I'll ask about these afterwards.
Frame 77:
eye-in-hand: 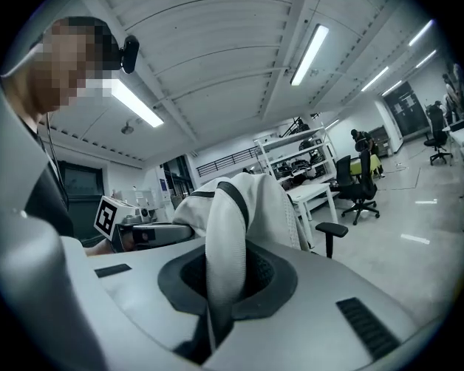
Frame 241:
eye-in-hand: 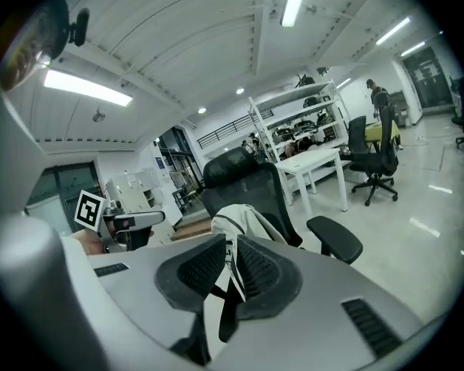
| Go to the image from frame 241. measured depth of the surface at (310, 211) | 1.1 m. |
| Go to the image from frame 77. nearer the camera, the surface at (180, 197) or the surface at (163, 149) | The surface at (163, 149). |
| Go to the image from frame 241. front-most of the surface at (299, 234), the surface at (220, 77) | The surface at (299, 234). |
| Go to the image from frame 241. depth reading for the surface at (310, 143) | 2.6 m. |
